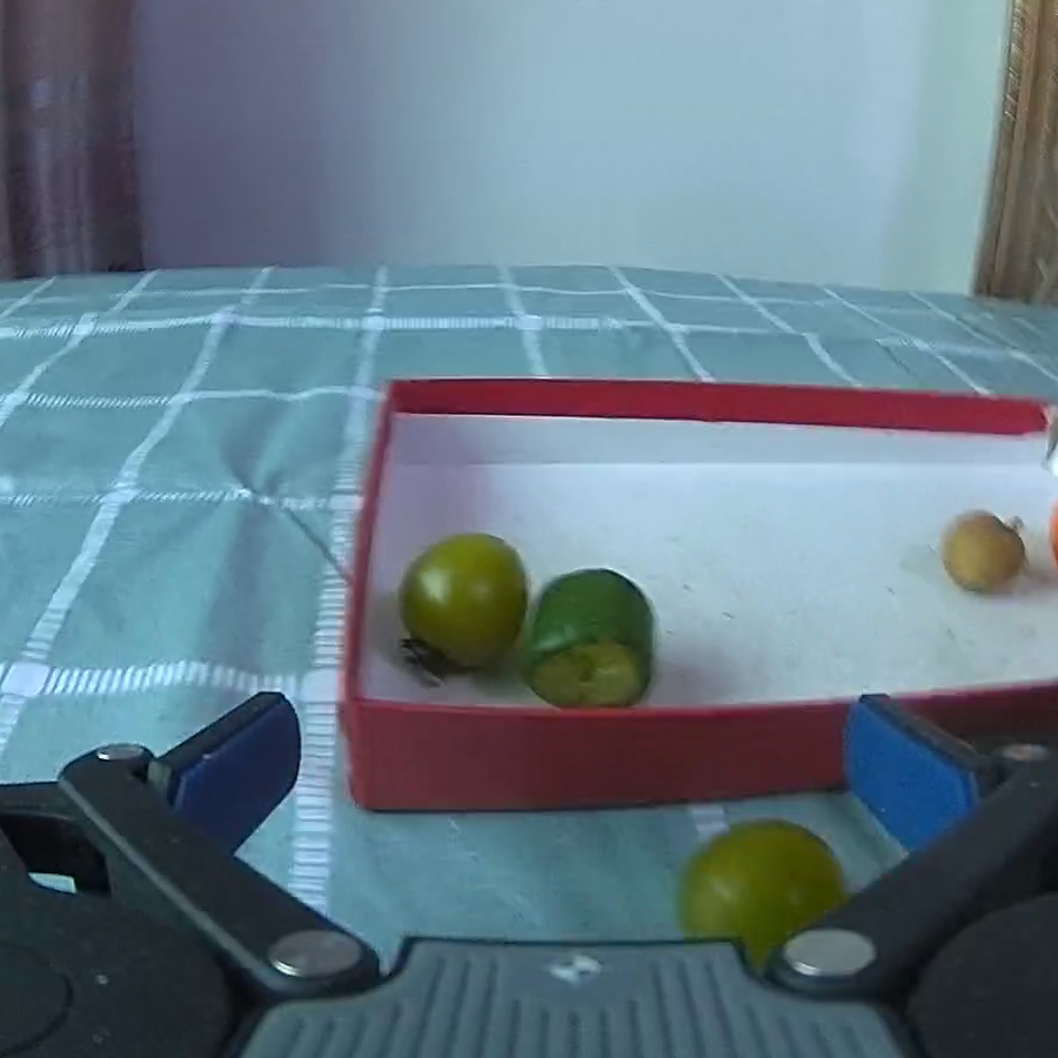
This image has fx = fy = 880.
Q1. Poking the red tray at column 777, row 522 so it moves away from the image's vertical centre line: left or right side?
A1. Left

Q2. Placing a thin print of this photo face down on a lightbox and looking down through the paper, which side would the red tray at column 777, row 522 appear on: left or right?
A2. Left

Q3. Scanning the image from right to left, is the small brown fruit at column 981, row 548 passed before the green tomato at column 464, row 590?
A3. Yes

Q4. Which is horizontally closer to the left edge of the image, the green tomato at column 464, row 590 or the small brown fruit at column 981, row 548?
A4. The green tomato

